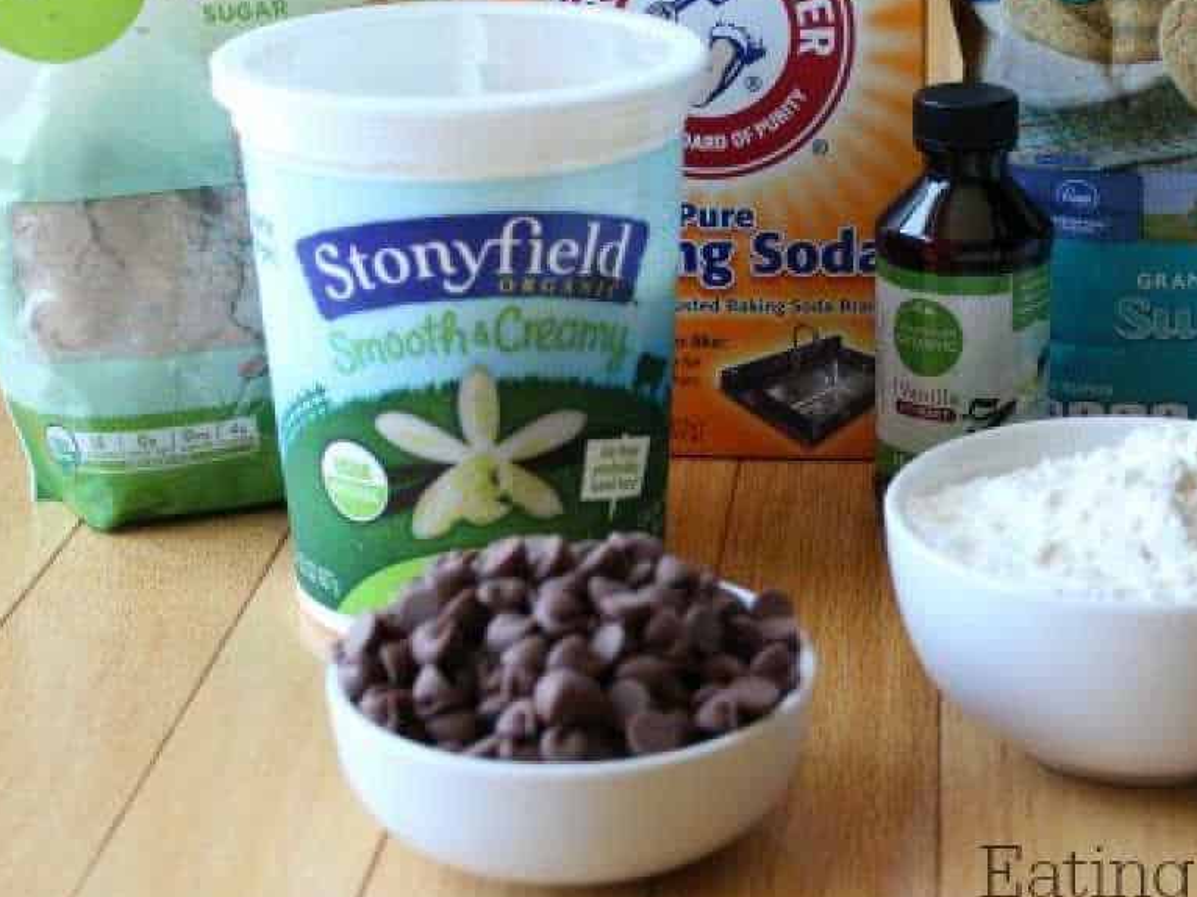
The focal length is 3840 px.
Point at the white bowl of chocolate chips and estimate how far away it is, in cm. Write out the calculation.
Pixel: (569, 708)
Edge pixels: (333, 716), (810, 700)
Size in the image = sqrt((810 - 333)^2 + (716 - 700)^2) = 477 px
Real size: about 10.1 cm
Distance = focal length * real size / size in the image = 3840 * 10.1 / 477 = 81.3 cm
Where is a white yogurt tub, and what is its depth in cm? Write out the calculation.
Pixel: (461, 272)
Edge pixels: (388, 597), (478, 2)
Size in the image = sqrt((478 - 388)^2 + (597 - 2)^2) = 602 px
Real size: about 14.4 cm
Distance = focal length * real size / size in the image = 3840 * 14.4 / 602 = 91.9 cm
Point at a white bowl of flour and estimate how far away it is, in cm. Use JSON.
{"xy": [1139, 586], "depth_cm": 84.3}
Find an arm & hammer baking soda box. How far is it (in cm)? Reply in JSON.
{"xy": [771, 78], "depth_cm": 104.1}
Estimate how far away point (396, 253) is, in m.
0.901
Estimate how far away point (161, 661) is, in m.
0.944
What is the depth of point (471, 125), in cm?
88.5
